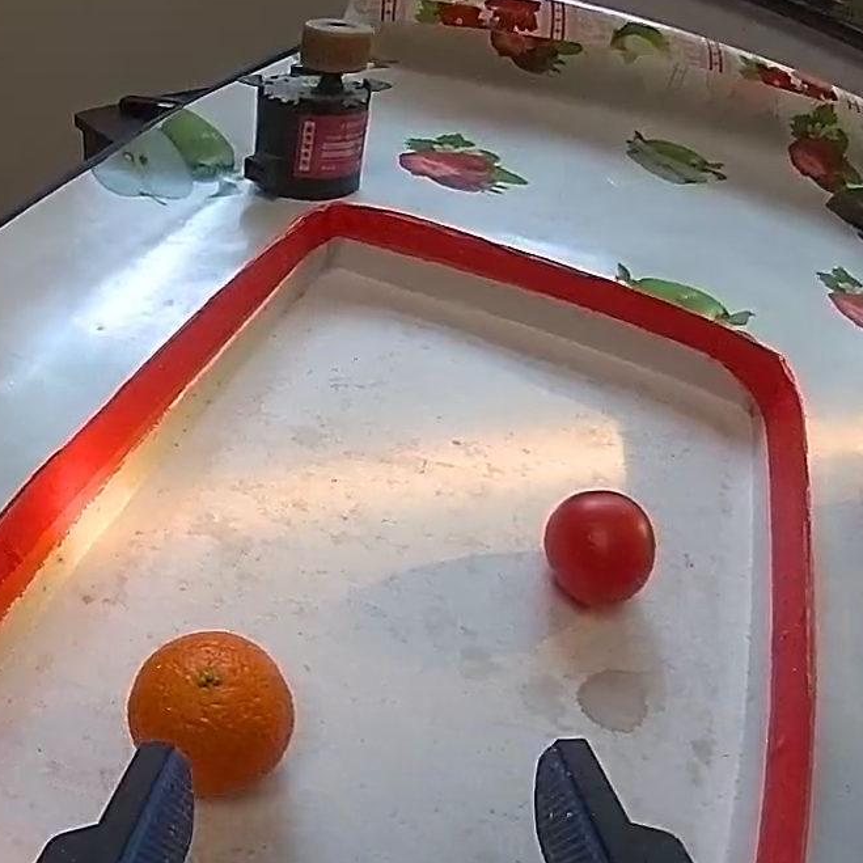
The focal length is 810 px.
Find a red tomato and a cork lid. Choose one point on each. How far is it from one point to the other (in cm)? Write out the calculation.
Red tomato: pixel (600, 546), depth ≈ 21.3 cm
Cork lid: pixel (337, 45), depth ≈ 32.9 cm
Gap in the image plane ≈ 25.0 cm
Depth gap = 32.9 - 21.3 = 11.6 cm
Distance = √(gap in the image plane² + depth gap²) = √(25.0² + 11.6²) = 27.6 cm
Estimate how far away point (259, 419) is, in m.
0.265
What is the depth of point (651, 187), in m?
0.464
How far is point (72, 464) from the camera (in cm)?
20.7
